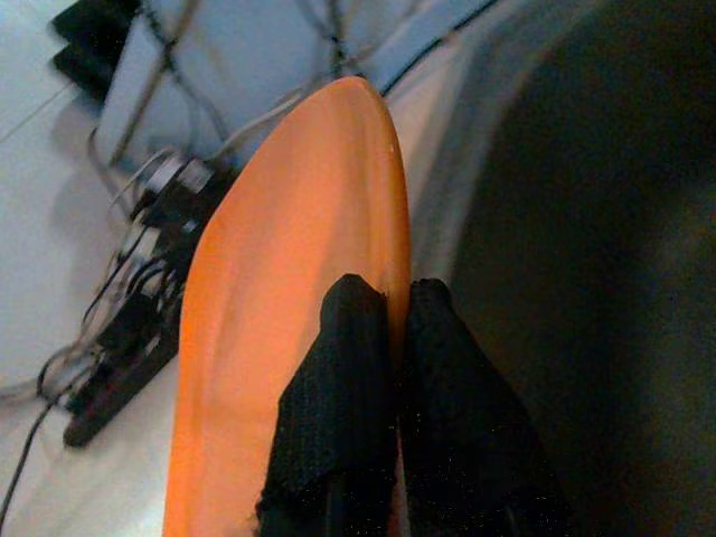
The real-world distance between the surface at (374, 107) and the surface at (676, 303) is approximately 25.4 cm.
Between the surface at (48, 157) and the surface at (393, 346), the one lying at greater depth is the surface at (48, 157).
As the crow flies, the surface at (48, 157) to the surface at (231, 107) is 37.2 cm.
Along the optical axis, the surface at (231, 107) is offset behind the surface at (374, 107) by 43.6 cm.
The surface at (338, 212) is at a depth of 15.3 cm.
